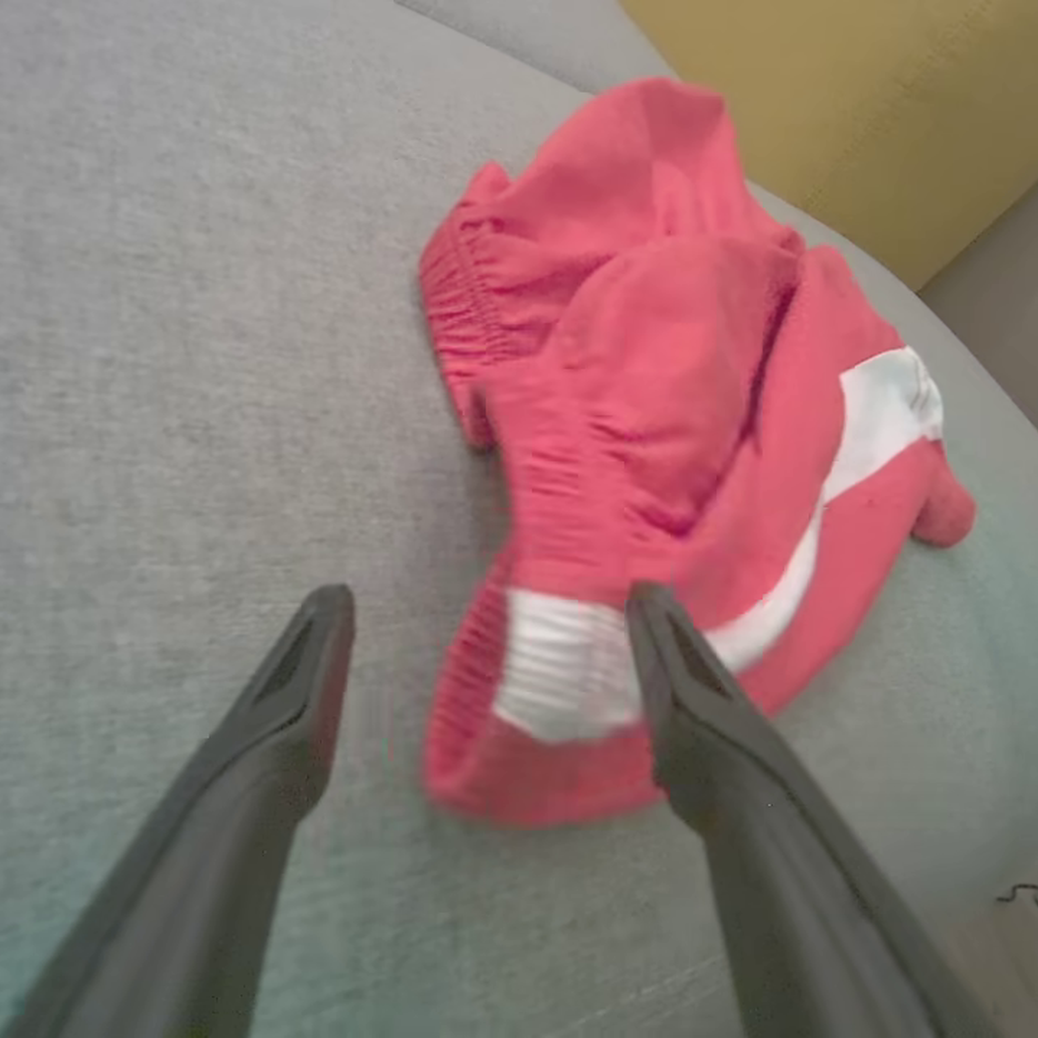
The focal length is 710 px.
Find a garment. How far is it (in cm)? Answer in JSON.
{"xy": [673, 389], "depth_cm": 15.6}
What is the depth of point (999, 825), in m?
0.24
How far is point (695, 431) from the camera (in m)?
0.16
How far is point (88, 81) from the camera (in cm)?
17.1
